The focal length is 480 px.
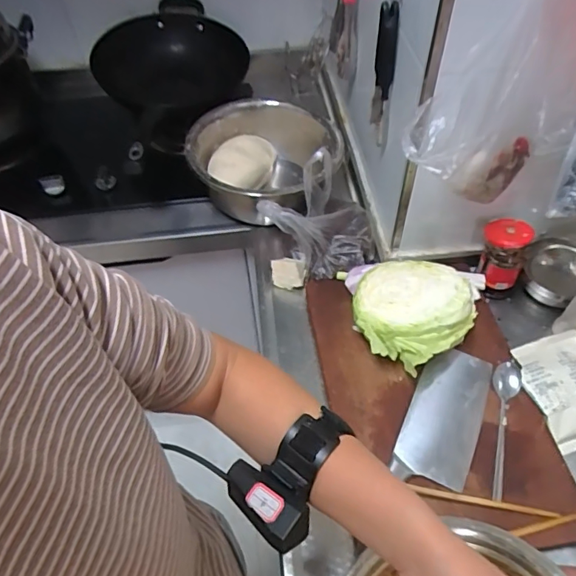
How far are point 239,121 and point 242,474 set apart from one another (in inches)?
31.38

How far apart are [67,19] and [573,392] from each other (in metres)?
1.368

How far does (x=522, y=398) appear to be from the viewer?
634 millimetres

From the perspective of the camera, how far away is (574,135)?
1.732 ft

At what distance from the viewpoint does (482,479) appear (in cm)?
57.4

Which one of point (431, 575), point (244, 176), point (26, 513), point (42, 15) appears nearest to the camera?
point (26, 513)

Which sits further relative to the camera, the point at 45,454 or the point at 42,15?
the point at 42,15

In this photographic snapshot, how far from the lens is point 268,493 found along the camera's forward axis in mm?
347

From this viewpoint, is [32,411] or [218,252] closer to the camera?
[32,411]

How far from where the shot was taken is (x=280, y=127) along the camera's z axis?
3.182 ft

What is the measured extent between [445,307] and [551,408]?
7.77 inches

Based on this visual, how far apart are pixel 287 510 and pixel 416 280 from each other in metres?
0.397

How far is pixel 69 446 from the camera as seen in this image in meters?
0.246

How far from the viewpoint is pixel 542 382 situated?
643 millimetres

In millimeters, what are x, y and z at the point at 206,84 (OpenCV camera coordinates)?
(-195, -486, 1142)

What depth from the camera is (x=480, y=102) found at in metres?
0.561

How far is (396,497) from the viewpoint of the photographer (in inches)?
12.96

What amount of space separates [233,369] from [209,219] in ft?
1.922

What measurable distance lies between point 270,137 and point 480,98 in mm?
514

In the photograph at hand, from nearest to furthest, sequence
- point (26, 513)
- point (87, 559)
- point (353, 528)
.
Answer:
point (26, 513)
point (87, 559)
point (353, 528)

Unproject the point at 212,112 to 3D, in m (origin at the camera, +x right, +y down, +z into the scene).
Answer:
(-0.151, -0.351, 0.956)

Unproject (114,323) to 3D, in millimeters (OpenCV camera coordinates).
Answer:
(-107, 22, 297)

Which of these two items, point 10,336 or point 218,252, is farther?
point 218,252
